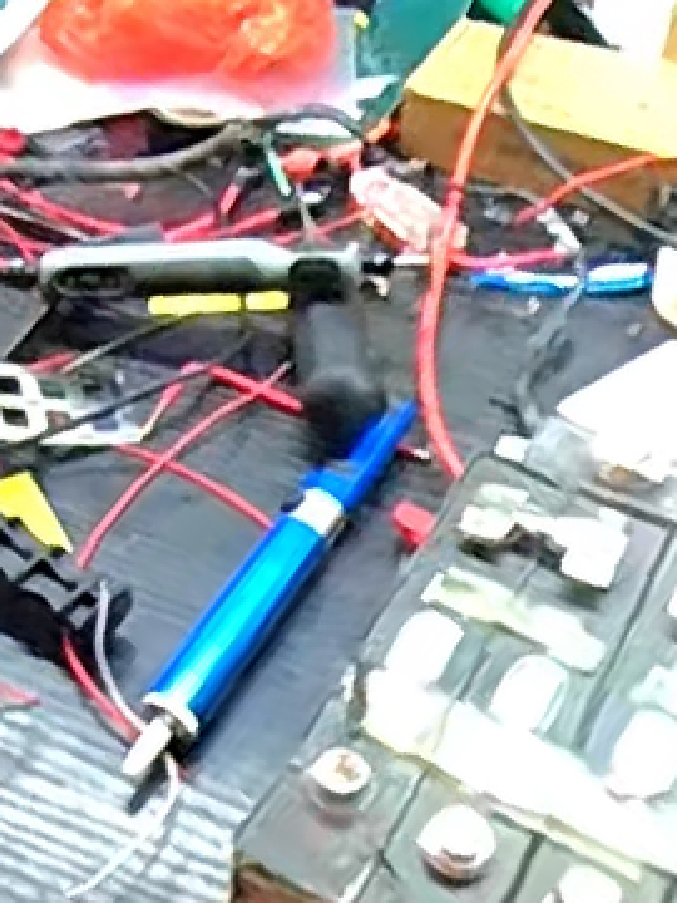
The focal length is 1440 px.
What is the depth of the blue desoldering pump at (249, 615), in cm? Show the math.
Endpoints: (401, 401), (130, 779)
Physical span ≈ 16.2 cm
Span in the image = √((401 - 130)² + (779 - 401)²) = 465 px
Depth = focal length · physical span / span in the image = 1440 · 16.2 / 465 = 50.2 cm
